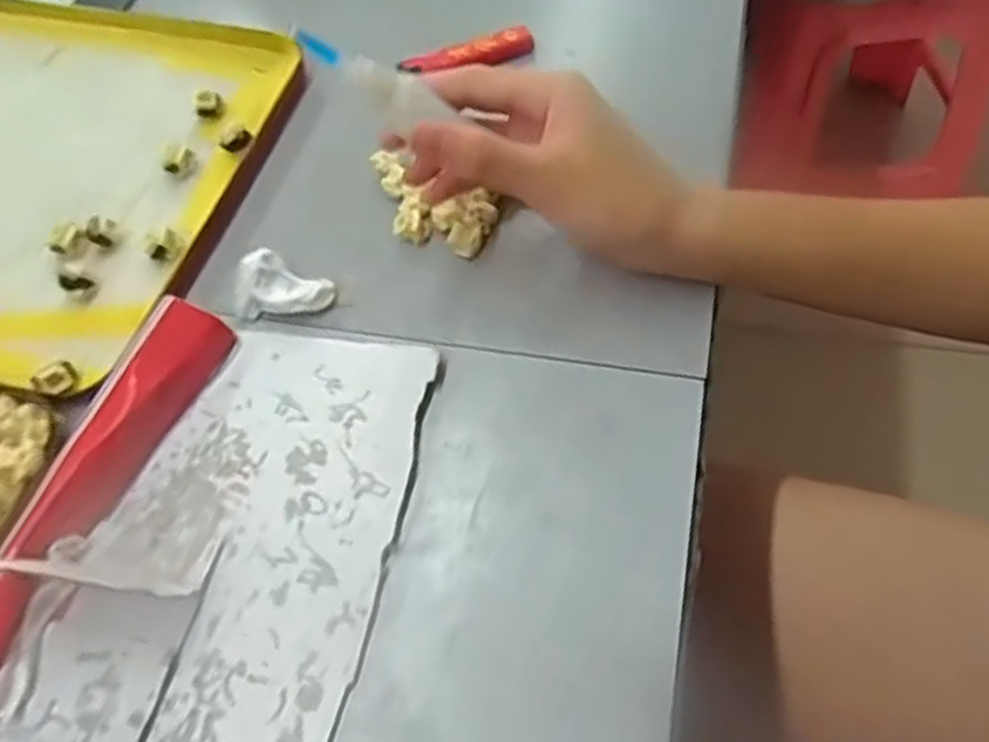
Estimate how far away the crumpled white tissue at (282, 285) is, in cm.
38.8
